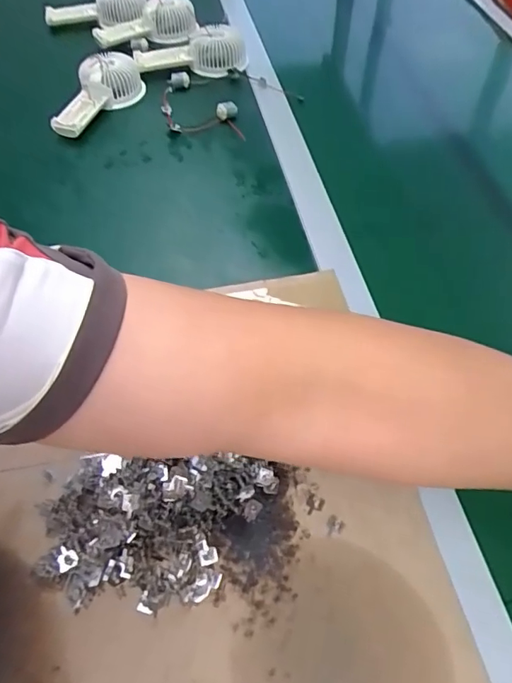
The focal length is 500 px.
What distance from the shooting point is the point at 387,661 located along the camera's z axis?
31.9cm

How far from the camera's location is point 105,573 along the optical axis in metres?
0.341

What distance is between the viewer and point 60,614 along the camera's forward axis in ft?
1.117

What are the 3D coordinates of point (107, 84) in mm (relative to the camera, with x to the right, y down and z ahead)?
(-203, -350, 683)

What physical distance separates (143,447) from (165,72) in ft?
2.106

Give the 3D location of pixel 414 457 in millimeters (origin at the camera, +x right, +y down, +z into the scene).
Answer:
(88, 65, 280)

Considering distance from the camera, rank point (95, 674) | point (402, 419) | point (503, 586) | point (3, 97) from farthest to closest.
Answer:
point (3, 97)
point (503, 586)
point (95, 674)
point (402, 419)

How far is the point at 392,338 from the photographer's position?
28.1 cm

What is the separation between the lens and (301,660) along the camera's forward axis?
0.324 meters

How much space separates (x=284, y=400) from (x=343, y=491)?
165 millimetres

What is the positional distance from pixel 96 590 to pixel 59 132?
54.6 cm

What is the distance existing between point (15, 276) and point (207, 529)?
9.28 inches

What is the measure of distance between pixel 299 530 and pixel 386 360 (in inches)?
6.54

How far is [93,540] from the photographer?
35.4 centimetres

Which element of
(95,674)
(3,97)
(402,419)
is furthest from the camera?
(3,97)

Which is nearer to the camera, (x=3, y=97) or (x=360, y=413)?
(x=360, y=413)

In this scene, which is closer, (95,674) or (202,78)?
(95,674)

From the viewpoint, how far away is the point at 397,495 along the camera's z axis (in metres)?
0.378

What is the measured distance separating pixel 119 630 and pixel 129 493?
0.088 metres

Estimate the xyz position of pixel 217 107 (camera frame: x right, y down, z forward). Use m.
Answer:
(-0.052, -0.312, 0.671)

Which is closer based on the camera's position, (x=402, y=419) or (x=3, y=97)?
(x=402, y=419)

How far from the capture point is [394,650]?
1.056 ft

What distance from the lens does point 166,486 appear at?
363mm
